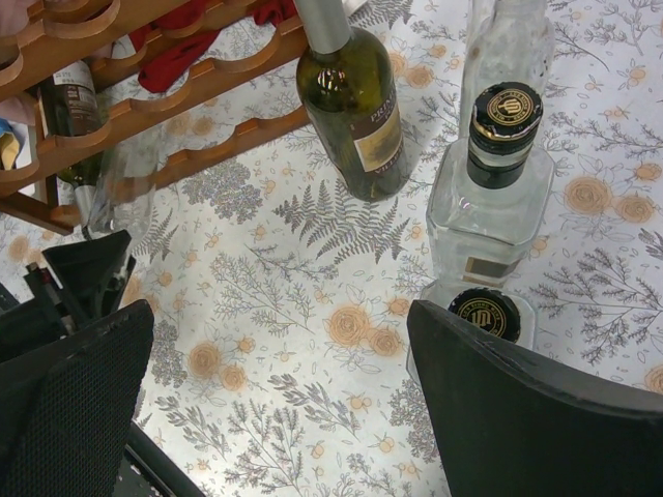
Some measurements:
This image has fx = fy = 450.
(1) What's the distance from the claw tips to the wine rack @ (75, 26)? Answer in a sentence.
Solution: Measured at the fingertips, my distance to the wine rack @ (75, 26) is 339 millimetres.
